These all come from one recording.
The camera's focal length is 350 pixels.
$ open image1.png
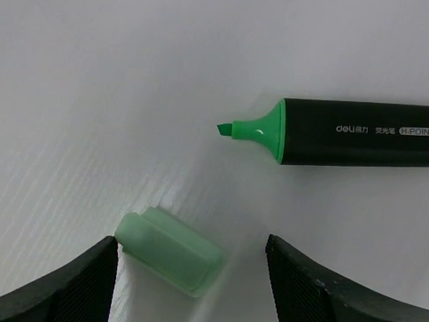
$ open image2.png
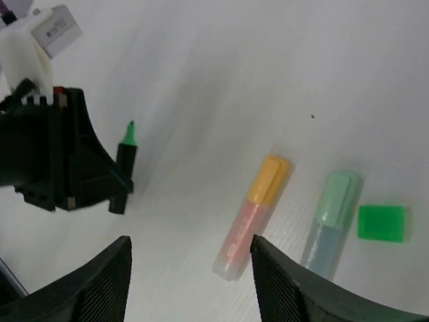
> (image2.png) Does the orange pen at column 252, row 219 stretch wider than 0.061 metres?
No
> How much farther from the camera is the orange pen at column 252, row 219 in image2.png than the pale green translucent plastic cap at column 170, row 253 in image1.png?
0.160 metres
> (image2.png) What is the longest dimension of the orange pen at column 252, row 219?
0.118 metres
